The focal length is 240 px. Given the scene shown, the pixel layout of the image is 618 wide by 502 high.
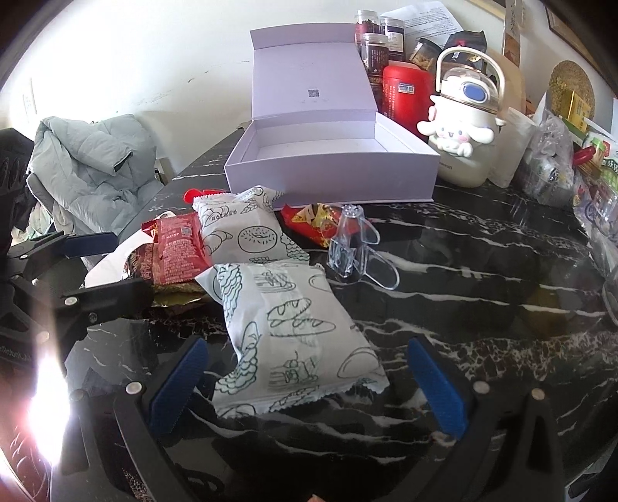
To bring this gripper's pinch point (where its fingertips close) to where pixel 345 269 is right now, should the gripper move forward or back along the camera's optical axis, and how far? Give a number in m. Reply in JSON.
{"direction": "forward", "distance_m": 0.028}

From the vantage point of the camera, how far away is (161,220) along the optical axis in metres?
0.17

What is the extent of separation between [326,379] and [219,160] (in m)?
0.40

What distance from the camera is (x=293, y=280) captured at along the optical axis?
0.12 meters

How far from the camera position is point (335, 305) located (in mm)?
115

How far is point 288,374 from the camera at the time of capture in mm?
85

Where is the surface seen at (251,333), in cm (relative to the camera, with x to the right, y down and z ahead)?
(-2.3, 2.8, 9.6)

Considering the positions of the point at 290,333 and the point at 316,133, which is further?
the point at 316,133

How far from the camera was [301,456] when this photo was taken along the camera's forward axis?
0.320ft

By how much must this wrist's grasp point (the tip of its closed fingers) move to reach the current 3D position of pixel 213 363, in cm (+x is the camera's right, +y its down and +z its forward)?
(-6.3, 2.7, 0.9)

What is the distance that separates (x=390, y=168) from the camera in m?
0.21

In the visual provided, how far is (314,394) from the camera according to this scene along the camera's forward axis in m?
0.10

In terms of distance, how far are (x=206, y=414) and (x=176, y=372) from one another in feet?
0.20

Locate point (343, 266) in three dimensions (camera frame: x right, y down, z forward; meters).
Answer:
(0.025, 0.000, 0.158)

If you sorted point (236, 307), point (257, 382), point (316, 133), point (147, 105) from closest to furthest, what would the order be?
point (257, 382) → point (236, 307) → point (316, 133) → point (147, 105)

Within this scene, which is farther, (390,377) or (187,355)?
(390,377)

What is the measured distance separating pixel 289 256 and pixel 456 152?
229 mm

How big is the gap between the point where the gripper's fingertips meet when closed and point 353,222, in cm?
6.9

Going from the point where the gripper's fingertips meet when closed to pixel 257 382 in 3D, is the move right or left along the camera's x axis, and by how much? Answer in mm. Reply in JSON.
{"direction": "left", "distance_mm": 20}

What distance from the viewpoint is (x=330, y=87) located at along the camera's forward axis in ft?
1.12

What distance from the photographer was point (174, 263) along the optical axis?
0.453ft

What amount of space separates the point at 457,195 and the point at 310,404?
28.8cm

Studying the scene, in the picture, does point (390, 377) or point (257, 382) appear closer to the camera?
point (257, 382)

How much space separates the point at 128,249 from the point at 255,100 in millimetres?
330

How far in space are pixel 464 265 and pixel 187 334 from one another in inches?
9.16

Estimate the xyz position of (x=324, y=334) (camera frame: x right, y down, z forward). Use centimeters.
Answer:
(0.7, 2.8, 9.6)

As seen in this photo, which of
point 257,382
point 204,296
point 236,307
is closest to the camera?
point 257,382
